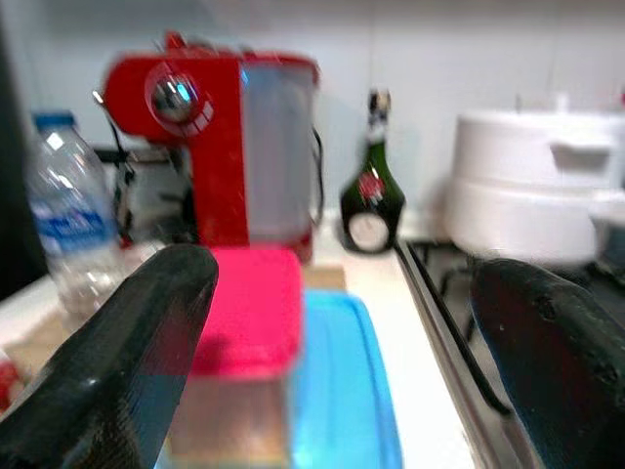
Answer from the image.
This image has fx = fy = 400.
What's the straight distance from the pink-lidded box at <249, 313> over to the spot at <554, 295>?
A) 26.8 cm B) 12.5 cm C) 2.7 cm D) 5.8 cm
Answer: B)
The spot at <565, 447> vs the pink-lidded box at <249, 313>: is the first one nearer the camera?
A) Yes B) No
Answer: A)
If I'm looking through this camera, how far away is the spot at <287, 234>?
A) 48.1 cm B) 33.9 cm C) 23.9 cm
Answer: A)
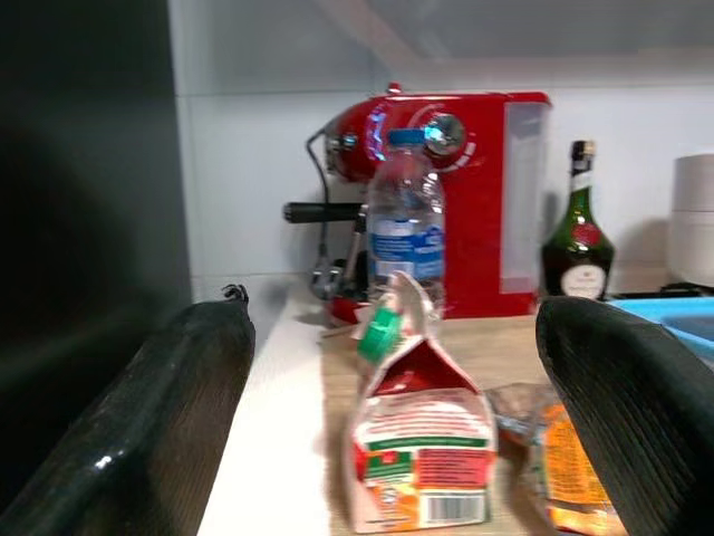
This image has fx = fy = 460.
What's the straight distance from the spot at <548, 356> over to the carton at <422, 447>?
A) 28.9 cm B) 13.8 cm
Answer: B)
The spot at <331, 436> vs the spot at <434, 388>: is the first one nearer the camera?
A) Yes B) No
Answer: B)
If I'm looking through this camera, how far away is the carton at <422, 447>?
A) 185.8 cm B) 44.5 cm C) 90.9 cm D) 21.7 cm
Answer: D)
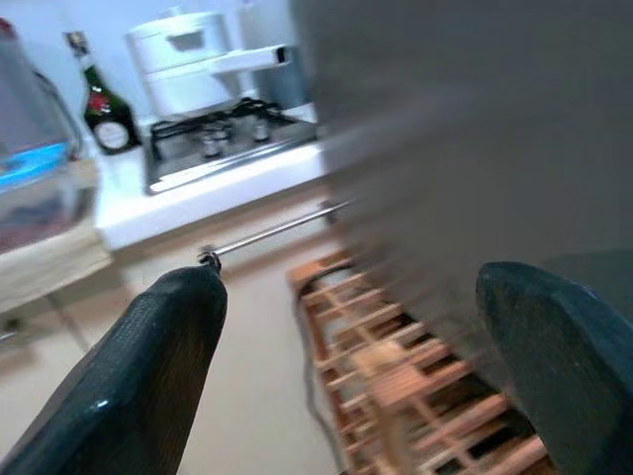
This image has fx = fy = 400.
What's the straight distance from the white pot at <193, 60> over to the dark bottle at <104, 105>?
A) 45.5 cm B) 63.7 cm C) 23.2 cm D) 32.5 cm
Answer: C)
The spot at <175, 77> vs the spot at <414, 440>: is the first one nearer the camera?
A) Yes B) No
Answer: B)
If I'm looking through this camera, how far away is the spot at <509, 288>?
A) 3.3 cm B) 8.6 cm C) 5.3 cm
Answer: B)
